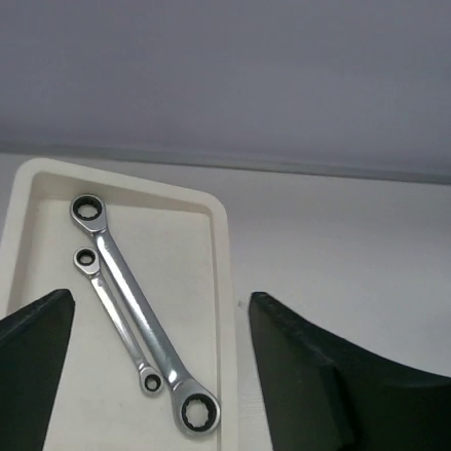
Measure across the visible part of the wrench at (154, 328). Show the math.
Actual size ~ 22.9 cm
Opposite edges: (86, 195), (208, 433)
Size in pixels = sqrt((208 - 86)**2 + (433 - 195)**2) = 267 px
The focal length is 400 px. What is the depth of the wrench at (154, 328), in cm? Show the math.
Depth = focal length * actual size / size in pixels = 400 * 22.9 / 267 = 34.3 cm
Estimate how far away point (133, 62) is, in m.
0.550
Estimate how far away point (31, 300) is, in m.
0.324
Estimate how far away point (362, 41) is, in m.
0.549
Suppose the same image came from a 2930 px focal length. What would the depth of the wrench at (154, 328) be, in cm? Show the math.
Depth = focal length * actual size / size in pixels = 2930 * 22.9 / 267 = 251.3 cm
